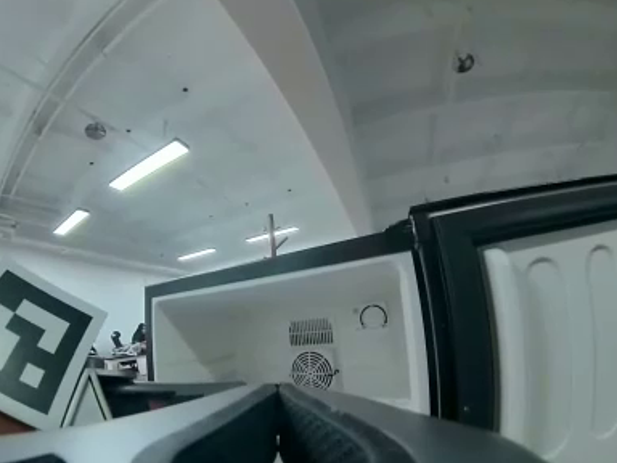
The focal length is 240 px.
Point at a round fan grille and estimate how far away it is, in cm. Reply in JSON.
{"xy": [309, 370], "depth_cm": 42.0}
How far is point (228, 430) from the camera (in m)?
0.071
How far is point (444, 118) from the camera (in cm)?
262.6
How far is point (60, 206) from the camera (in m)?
3.736
